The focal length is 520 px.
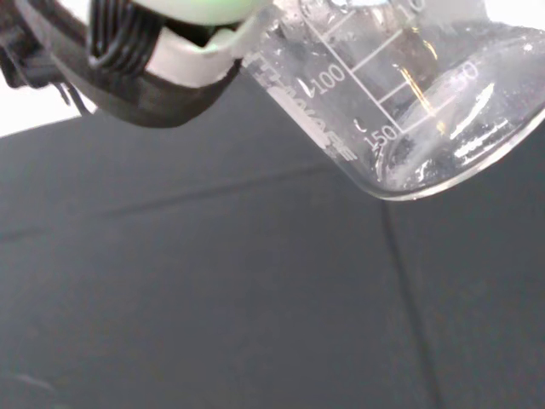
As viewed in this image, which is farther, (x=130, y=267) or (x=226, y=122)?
(x=226, y=122)

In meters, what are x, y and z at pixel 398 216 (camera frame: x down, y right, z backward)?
(0.009, 0.104, -0.438)

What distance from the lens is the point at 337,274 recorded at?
40.3 cm

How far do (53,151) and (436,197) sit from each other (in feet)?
1.894

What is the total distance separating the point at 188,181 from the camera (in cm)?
59.0

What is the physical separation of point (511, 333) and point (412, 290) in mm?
70

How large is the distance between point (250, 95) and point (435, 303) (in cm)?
46.8

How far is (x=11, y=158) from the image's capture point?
2.626 feet

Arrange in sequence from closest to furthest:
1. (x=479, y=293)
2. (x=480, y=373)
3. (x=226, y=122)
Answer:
(x=480, y=373) → (x=479, y=293) → (x=226, y=122)

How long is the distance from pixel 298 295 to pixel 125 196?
0.292 m

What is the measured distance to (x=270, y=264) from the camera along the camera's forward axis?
1.426ft

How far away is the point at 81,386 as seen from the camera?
0.387 meters

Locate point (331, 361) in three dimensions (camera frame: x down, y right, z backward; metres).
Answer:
(0.102, 0.037, -0.341)

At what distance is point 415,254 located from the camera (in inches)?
15.61

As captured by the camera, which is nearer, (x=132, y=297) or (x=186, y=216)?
(x=132, y=297)

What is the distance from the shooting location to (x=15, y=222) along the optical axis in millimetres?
628

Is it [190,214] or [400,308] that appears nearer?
[400,308]

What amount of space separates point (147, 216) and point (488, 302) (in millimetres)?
350

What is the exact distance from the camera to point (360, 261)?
1.338 feet

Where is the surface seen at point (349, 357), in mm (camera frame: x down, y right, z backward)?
(99, 49, -340)

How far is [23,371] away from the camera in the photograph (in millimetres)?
417

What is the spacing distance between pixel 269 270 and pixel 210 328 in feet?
0.224

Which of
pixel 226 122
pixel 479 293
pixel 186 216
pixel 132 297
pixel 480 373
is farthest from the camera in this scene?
pixel 226 122
